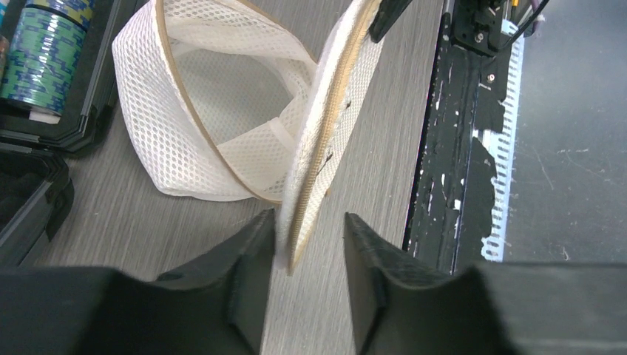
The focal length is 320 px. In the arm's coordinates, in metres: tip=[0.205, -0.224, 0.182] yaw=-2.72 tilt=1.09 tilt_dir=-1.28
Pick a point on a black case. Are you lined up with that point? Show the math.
Black case: at (35, 142)
Where the gripper would land if lowered straight down: (267, 232)
Offset right in the picture ≈ -0.173 m
Offset up in the picture ≈ 0.059 m
Picture right, in the arm's axes = (cos(yaw), sin(yaw)) = (cos(-2.72), sin(-2.72)) = (-0.912, -0.409)
Picture up, in the arm's axes = (-sin(yaw), cos(yaw)) = (0.409, -0.912)
Move = offset right × picture right + offset up × picture up = -0.173 × (-0.912, -0.409) + 0.059 × (0.409, -0.912) = (0.182, 0.017) m
New position = tip + move = (0.205, -0.224) + (0.182, 0.017) = (0.387, -0.207) m
Distance to move = √(0.182² + 0.017²) = 0.183 m
Lined up (within 0.02 m)? 0.183 ≥ 0.02, so no
